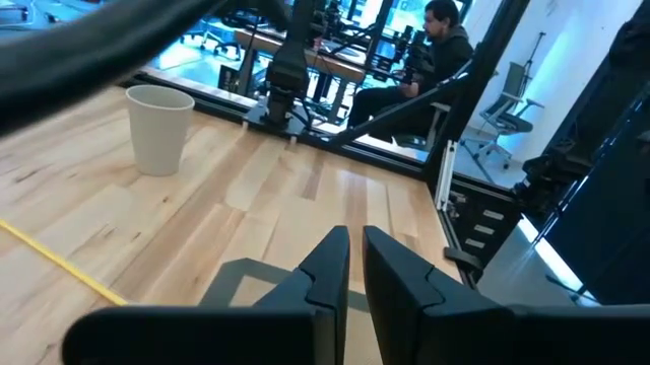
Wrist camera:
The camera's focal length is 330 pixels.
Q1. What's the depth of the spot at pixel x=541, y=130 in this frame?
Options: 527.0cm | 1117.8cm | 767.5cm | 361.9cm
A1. 361.9cm

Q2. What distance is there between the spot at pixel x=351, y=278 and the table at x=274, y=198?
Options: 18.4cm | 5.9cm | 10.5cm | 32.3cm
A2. 18.4cm

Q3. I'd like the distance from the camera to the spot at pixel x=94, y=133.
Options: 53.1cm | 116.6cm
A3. 53.1cm

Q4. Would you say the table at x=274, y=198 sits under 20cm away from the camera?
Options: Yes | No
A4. No

